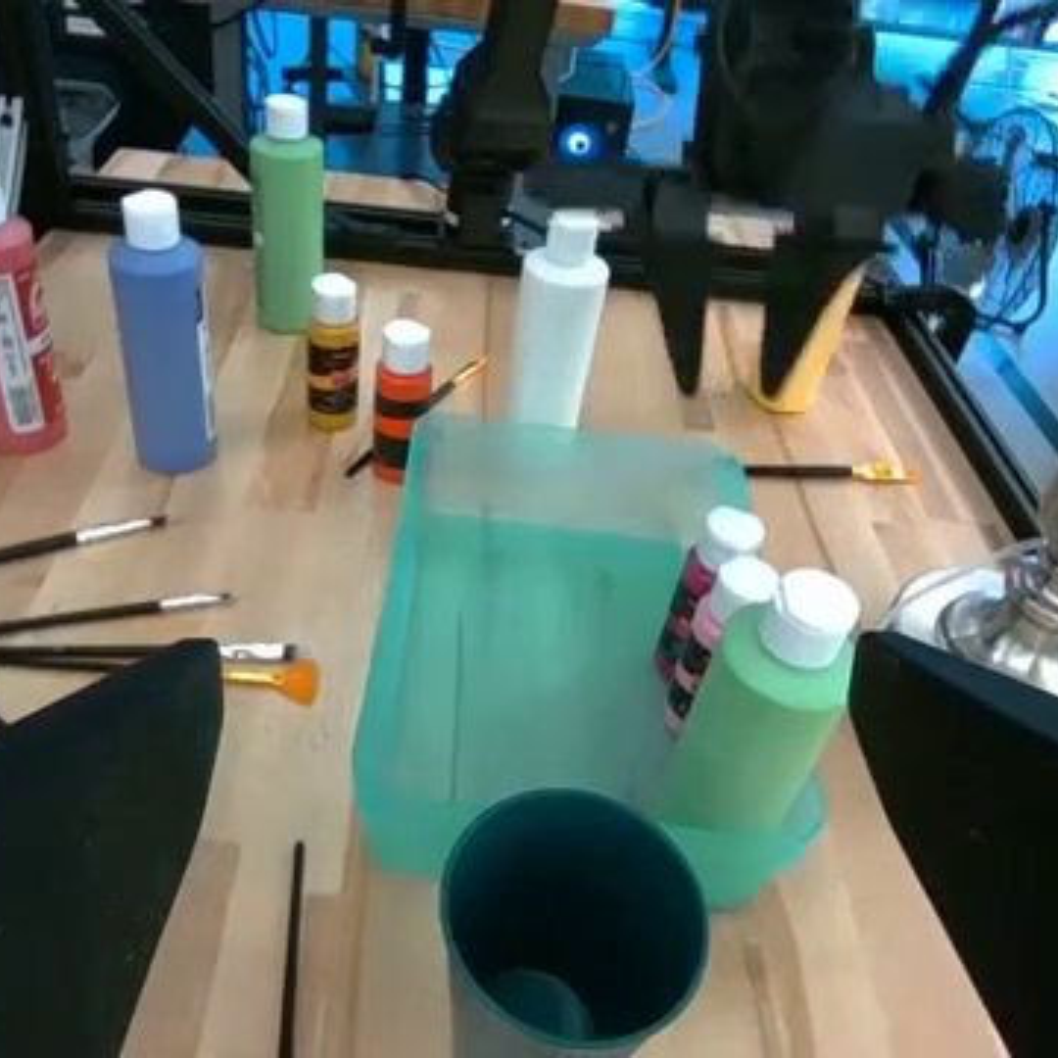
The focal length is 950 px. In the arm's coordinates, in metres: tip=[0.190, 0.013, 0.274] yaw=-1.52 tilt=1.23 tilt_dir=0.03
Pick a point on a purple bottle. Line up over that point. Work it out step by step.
Purple bottle: pixel (154, 254)
Where the gripper would land: below the picture
Error right in the picture ≈ -0.169 m
Error up in the picture ≈ 0.393 m
Picture right, in the arm's axes = (cos(yaw), sin(yaw)) = (cos(-1.52), sin(-1.52)) = (0.051, -0.999)
Picture up, in the arm's axes = (-sin(yaw), cos(yaw)) = (0.999, 0.051)
Move = error right * picture right + error up * picture up = -0.169 * (0.051, -0.999) + 0.393 * (0.999, 0.051) = (0.384, 0.189) m
Target = tip + move = (0.190, 0.013) + (0.384, 0.189) = (0.574, 0.202) m
Length of the move = sqrt(0.384^2 + 0.189^2) = 0.428 m
Already lined up (within 0.02 m)? 0.428 >= 0.02, so no
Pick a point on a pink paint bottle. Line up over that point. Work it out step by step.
Pink paint bottle: pixel (733, 527)
Where the gripper would land: below the picture
Error right in the picture ≈ 0.120 m
Error up in the picture ≈ 0.260 m
Picture right, in the arm's axes = (cos(yaw), sin(yaw)) = (cos(-1.52), sin(-1.52)) = (0.051, -0.999)
Picture up, in the arm's axes = (-sin(yaw), cos(yaw)) = (0.999, 0.051)
Move = error right * picture right + error up * picture up = 0.120 * (0.051, -0.999) + 0.260 * (0.999, 0.051) = (0.266, -0.107) m
Target = tip + move = (0.190, 0.013) + (0.266, -0.107) = (0.456, -0.094) m
Length of the move = sqrt(0.266^2 + (-0.107)^2) = 0.287 m
Already lined up (within 0.02 m)? 0.287 >= 0.02, so no
